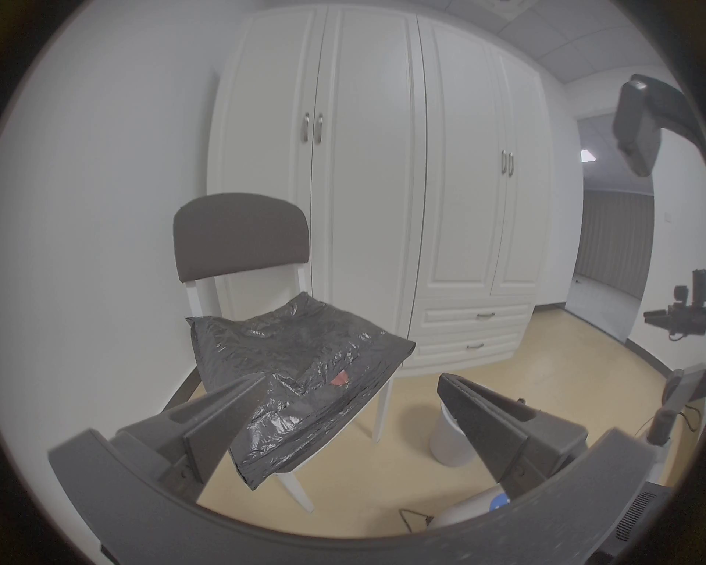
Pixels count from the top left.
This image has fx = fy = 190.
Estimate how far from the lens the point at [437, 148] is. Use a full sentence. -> Relative to the camera, the point at [437, 148] sits at a depth of 0.567 m.
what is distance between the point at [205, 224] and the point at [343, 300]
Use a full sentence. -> From the point at [205, 224] to the point at [343, 300] it is 0.513 m.
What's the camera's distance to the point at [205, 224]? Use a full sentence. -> The z-distance from the camera to the point at [205, 224] is 0.353 m.
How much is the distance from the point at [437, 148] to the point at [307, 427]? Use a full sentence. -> The real-world distance between the point at [437, 148] and the point at [307, 427] is approximately 0.855 m.
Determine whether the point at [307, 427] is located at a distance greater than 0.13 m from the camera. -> yes
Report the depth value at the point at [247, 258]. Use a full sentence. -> Looking through the camera, the point at [247, 258] is about 0.451 m away.
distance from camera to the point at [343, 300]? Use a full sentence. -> The point at [343, 300] sits 0.722 m from the camera.
